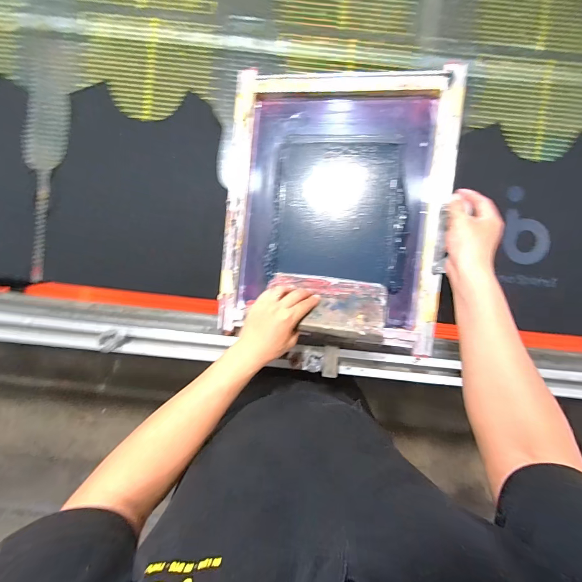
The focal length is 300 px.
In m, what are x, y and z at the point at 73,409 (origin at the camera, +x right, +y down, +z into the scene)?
(-1.093, 0.598, 1.494)

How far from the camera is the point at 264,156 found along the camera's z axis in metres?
0.589

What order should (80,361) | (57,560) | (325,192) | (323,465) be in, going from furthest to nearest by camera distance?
(80,361)
(325,192)
(323,465)
(57,560)

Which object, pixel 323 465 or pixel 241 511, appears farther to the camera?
pixel 323 465

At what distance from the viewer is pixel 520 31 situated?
0.601m

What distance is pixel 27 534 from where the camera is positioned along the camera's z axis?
0.807 ft

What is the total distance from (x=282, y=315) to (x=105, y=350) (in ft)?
1.195

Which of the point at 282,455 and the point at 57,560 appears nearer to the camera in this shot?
the point at 57,560

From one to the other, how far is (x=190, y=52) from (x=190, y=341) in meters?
0.594

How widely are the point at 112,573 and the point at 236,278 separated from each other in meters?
0.432

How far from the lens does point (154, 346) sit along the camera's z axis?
2.055ft

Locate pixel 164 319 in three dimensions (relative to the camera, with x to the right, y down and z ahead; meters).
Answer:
(-0.267, 0.060, 0.625)

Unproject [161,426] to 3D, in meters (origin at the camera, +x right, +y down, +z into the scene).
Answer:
(-0.153, 0.159, 0.351)

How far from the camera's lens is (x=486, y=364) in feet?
1.226

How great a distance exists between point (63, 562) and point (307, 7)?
88.2 centimetres

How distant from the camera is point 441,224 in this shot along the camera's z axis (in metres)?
0.515

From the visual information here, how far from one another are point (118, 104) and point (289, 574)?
769mm

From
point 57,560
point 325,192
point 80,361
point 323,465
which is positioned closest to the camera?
point 57,560

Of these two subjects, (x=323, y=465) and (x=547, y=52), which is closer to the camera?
(x=323, y=465)

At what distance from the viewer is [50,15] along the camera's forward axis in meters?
0.595

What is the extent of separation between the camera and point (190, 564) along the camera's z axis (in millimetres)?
202

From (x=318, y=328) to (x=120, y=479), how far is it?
31.6 cm

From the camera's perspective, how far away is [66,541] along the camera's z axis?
9.62 inches
